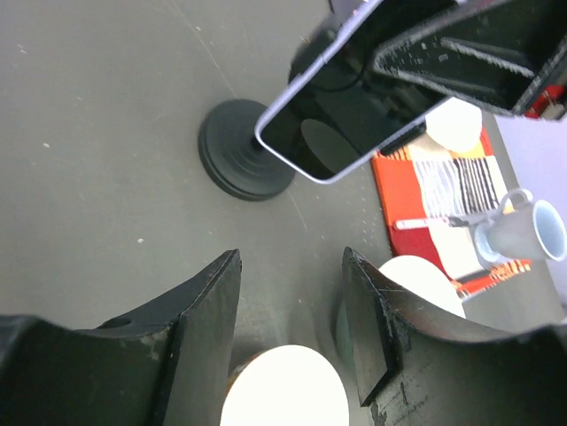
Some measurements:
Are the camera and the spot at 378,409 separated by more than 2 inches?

yes

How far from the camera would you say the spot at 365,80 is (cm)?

approximately 21.3 centimeters

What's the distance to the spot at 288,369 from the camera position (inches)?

approximately 11.5 inches

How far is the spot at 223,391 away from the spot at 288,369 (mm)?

approximately 195 millimeters

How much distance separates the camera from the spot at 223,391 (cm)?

approximately 11.4 centimeters

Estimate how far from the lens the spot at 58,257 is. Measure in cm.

approximately 26.7 centimeters

